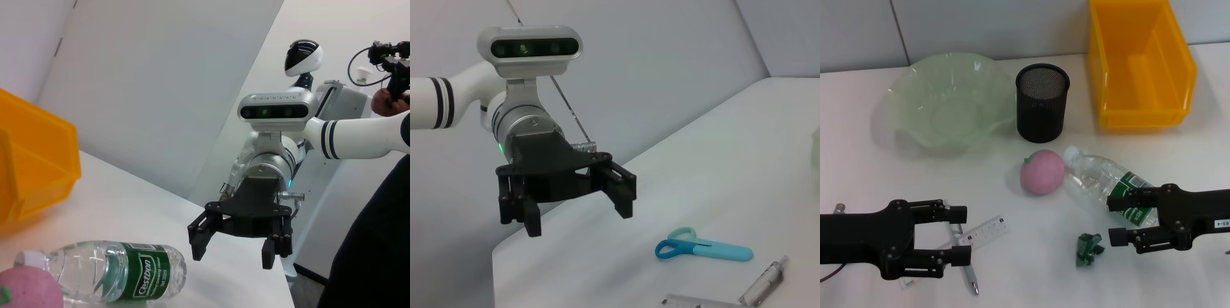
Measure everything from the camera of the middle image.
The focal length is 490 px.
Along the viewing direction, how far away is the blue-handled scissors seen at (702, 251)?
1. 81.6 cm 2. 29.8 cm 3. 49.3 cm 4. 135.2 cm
3
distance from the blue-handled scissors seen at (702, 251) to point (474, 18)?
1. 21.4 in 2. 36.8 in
1
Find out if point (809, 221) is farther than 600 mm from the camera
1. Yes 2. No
2
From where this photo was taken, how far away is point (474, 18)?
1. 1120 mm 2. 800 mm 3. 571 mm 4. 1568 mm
2
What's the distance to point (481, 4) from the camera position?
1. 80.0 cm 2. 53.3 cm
1
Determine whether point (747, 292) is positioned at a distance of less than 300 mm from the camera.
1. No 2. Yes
1
